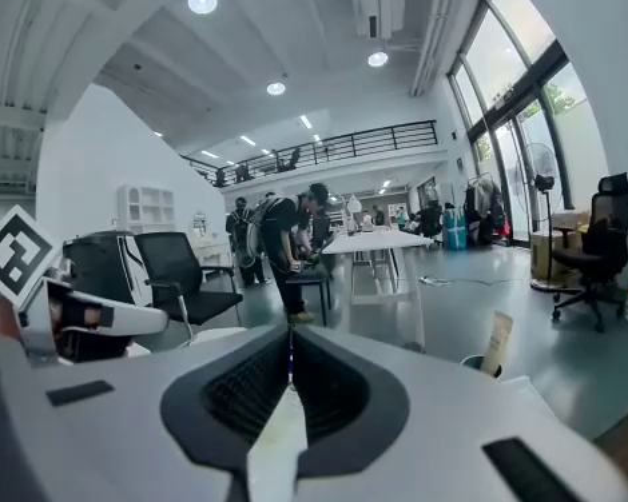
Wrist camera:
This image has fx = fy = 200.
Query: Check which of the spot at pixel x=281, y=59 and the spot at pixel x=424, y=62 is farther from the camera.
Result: The spot at pixel x=281, y=59 is the farther one.
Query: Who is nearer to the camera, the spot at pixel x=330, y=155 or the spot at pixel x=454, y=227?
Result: The spot at pixel x=454, y=227 is closest.
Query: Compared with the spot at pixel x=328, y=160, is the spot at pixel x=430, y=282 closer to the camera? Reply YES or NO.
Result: YES
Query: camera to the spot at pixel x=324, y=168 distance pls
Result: The depth is 5.67 metres.
